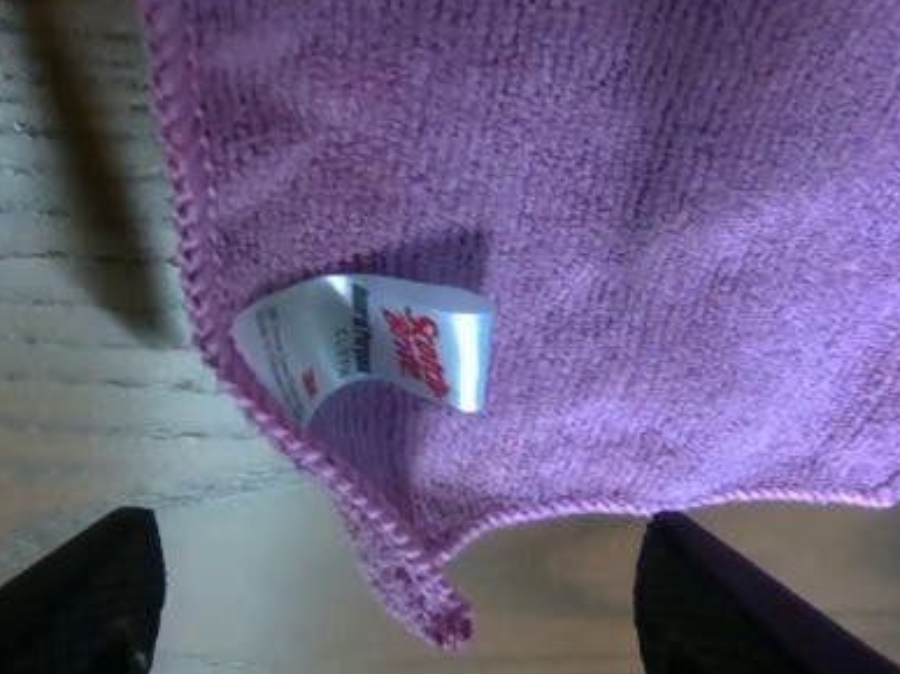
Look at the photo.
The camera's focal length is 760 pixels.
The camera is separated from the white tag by 11 centimetres.
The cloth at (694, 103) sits 7 centimetres from the gripper's fingertips.
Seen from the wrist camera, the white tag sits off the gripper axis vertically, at 2 centimetres up.
